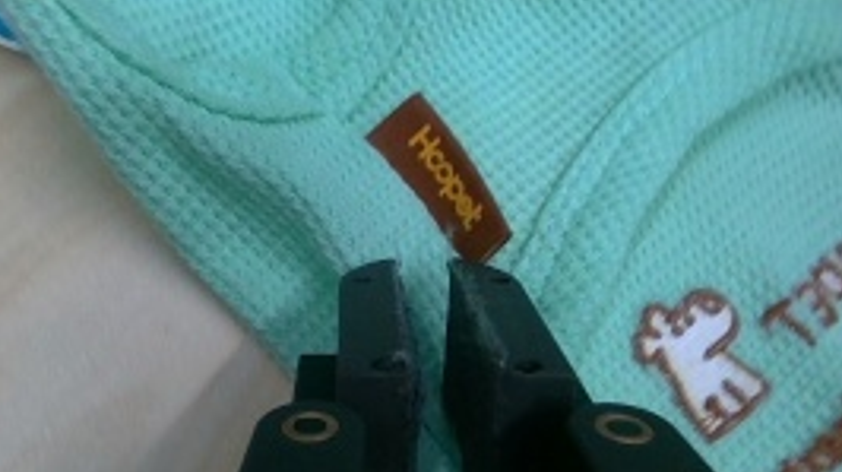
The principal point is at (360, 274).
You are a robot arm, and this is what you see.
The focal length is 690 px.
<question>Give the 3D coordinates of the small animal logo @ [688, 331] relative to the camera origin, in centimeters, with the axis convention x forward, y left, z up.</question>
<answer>(10.1, -4.9, -0.8)</answer>
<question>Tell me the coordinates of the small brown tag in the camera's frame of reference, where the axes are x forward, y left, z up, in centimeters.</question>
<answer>(10.7, -0.9, 2.0)</answer>
